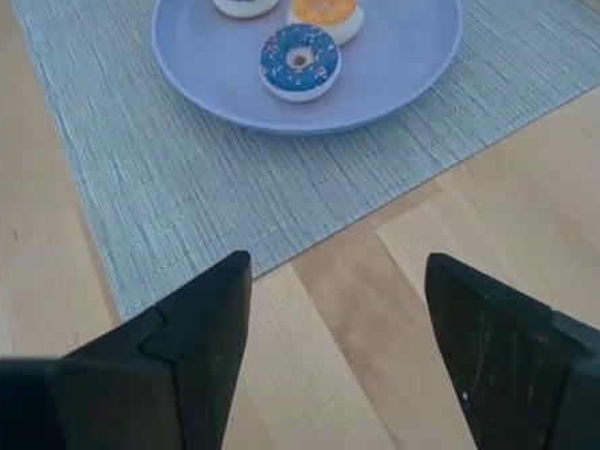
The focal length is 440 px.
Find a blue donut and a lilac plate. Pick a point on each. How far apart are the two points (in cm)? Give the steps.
Blue donut: pixel (300, 54), depth ≈ 26.5 cm
Lilac plate: pixel (399, 54), depth ≈ 28.7 cm
Offset across the image ≈ 6.6 cm
Depth offset = 28.7 - 26.5 = 2.2 cm
Straight-line distance = sqrt(offset across the image^2 + depth offset^2) = sqrt(6.6^2 + 2.2^2) = 7.0 cm
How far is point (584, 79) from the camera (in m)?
0.276
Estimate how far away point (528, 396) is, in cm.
6.9
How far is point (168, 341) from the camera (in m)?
0.064
